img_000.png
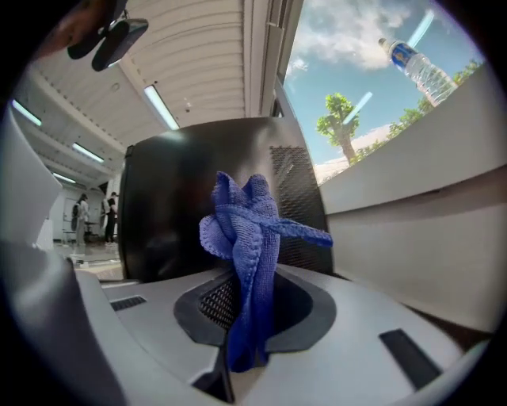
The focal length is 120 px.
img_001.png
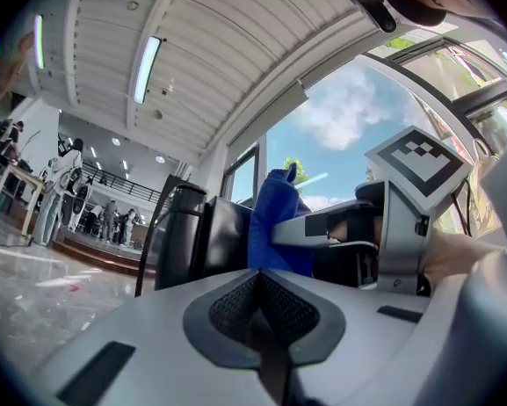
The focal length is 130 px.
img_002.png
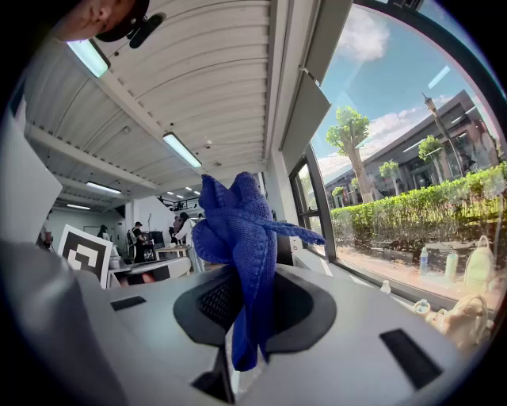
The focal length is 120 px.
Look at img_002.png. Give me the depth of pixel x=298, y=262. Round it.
171 cm.

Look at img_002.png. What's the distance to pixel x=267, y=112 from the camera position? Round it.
168 cm.

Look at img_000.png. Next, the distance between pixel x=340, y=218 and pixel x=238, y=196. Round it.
34 cm.

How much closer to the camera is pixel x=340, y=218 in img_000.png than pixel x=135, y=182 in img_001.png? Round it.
607 cm.

